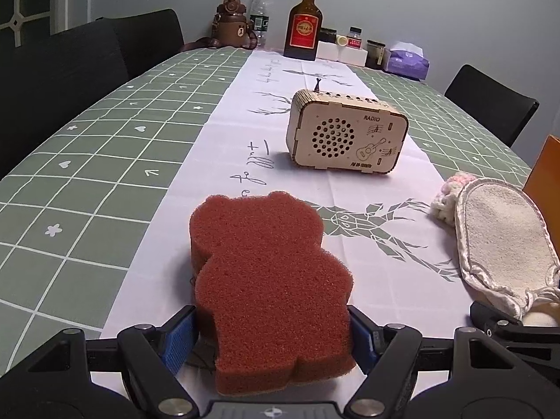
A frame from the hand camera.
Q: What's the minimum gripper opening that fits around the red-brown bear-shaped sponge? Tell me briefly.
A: 6.8 centimetres wide.
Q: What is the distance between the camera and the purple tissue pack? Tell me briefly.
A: 90.5 centimetres, roughly.
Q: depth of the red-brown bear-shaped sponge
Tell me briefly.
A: It's about 14.0 centimetres away.
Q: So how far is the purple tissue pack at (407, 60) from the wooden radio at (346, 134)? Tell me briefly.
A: 85.9 centimetres
